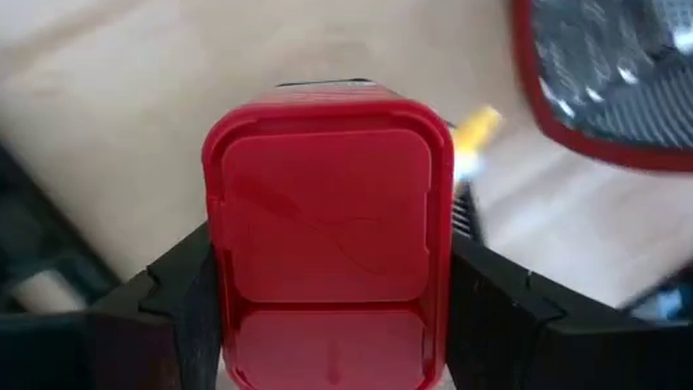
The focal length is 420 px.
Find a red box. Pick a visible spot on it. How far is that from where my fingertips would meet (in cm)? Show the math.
Where the fingertips would meet: pixel (325, 234), depth ≈ 11.0 cm
Red box: pixel (325, 246), depth ≈ 8.0 cm
Forward = object depth − fingertip depth = 8.0 − 11.0 = -3.0 cm
Right of the fingertips ≈ -0.3 cm
Down from the fingertips ≈ -0.3 cm
Straight-line distance = √(forward² + right² + down²) = √((-3.0)² + (-0.3)² + (-0.3)²) = 3.0 cm
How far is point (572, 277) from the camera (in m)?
0.356
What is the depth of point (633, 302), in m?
0.386
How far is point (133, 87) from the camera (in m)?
0.220
